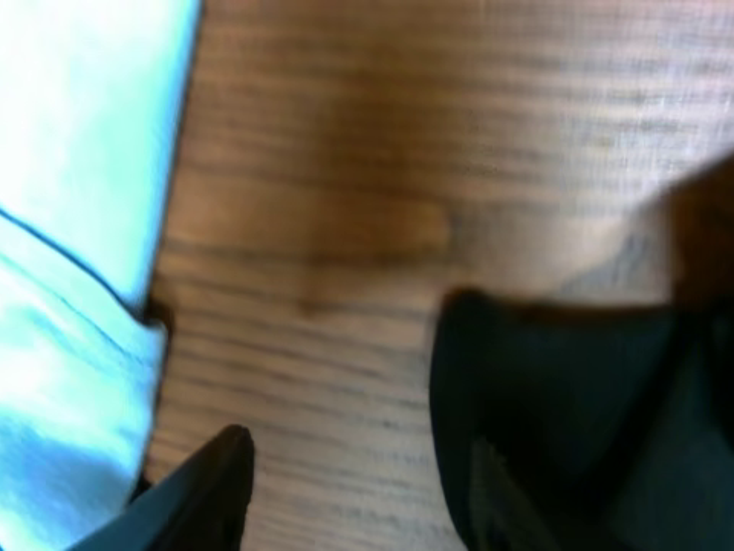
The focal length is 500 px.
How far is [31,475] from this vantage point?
12.8 cm

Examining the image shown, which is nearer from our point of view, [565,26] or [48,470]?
[565,26]

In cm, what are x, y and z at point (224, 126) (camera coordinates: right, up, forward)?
(-3.3, 3.4, 11.3)

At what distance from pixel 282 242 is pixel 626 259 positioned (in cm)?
7.5

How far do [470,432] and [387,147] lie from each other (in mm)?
66

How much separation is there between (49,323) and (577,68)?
0.135 metres

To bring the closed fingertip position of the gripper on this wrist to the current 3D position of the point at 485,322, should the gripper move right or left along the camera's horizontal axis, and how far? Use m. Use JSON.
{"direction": "right", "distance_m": 0.027}

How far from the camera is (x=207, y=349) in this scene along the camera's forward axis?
0.130 m

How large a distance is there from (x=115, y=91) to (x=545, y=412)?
0.119m

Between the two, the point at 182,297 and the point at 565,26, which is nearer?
the point at 565,26

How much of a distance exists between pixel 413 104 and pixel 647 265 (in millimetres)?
58

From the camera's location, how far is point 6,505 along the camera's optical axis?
126 millimetres

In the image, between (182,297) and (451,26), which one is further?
(182,297)

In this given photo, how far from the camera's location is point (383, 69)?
102 mm

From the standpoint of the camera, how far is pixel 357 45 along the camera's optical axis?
0.102 metres

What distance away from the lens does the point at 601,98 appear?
9.5cm

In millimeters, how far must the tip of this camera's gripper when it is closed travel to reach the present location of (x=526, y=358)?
41

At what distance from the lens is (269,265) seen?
0.120m

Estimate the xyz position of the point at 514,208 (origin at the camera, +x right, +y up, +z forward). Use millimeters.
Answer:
(31, 14, 104)

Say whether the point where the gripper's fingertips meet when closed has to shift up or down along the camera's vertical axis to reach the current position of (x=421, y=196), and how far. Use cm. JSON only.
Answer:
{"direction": "up", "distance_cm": 5.1}

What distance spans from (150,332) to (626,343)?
110 millimetres

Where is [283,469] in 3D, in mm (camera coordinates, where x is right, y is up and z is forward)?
(-23, -53, 134)

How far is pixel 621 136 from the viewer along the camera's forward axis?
0.314 feet

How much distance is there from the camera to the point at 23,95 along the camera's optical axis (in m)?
0.114

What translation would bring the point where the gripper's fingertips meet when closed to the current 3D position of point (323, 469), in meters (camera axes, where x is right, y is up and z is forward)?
(-0.010, -0.017, 0.036)
